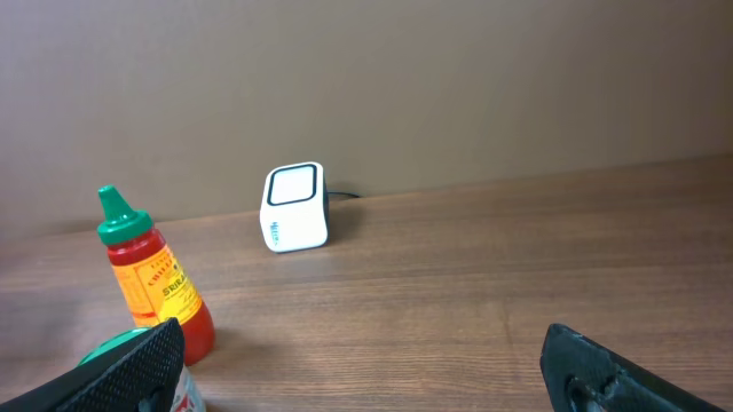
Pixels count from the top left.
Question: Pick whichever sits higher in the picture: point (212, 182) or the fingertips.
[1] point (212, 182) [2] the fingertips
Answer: [1]

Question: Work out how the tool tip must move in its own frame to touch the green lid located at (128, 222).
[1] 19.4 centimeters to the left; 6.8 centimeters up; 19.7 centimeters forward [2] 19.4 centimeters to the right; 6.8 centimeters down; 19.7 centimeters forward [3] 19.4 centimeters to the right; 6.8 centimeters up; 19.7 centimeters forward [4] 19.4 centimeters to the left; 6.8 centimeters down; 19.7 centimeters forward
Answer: [4]

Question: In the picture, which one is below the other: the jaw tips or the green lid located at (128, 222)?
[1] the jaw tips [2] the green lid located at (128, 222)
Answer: [1]

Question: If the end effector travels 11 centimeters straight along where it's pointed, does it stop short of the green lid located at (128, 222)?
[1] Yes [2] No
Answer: [1]

